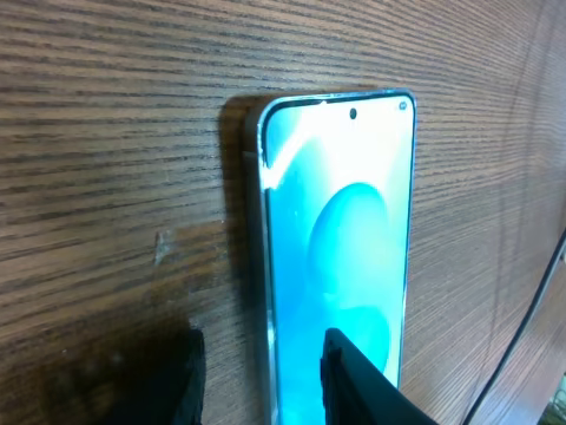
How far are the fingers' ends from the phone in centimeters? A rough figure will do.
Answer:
6 centimetres
